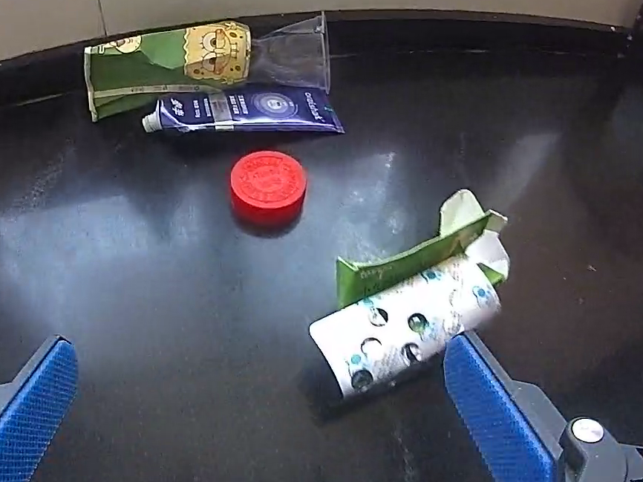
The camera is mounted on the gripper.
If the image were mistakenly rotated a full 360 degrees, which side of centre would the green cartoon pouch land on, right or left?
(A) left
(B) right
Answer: A
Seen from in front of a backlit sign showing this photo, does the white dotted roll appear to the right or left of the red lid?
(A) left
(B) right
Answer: B
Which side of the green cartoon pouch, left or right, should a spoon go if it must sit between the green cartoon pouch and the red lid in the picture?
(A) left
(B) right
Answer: B
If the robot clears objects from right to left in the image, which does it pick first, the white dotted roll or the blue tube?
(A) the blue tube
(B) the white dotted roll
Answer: B
